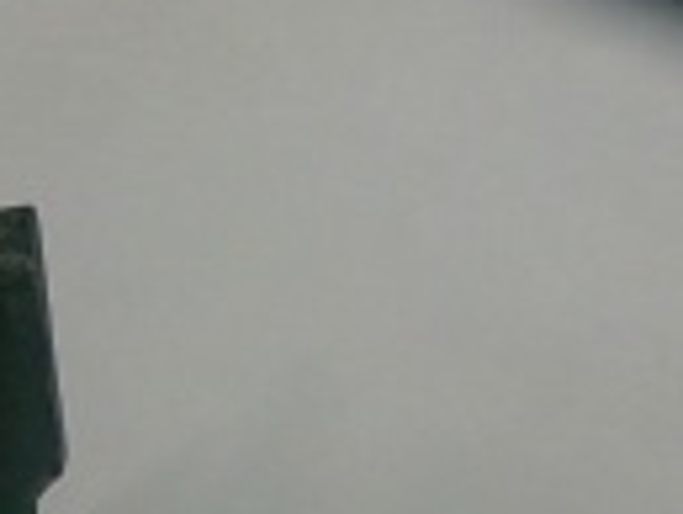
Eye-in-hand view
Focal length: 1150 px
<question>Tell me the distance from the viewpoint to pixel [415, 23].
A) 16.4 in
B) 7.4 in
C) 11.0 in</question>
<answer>C</answer>
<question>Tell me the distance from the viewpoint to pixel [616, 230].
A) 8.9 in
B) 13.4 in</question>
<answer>A</answer>
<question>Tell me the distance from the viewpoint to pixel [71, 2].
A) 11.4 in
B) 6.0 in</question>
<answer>A</answer>
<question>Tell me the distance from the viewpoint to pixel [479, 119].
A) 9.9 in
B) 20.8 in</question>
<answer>A</answer>
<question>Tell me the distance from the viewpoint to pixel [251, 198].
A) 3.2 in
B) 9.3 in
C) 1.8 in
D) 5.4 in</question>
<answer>B</answer>
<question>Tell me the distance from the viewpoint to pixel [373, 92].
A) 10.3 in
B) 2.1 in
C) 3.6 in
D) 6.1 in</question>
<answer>A</answer>
